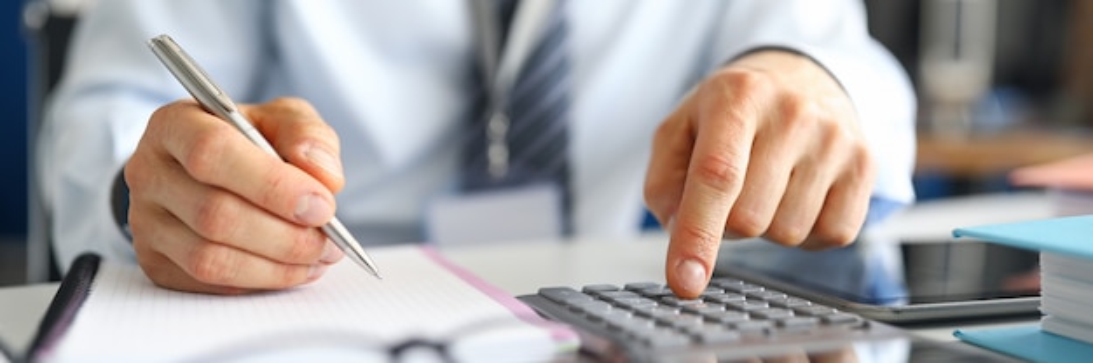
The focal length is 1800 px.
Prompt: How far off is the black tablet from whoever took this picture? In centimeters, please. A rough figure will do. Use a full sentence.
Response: The camera's distance to the black tablet comes out to 108 cm.

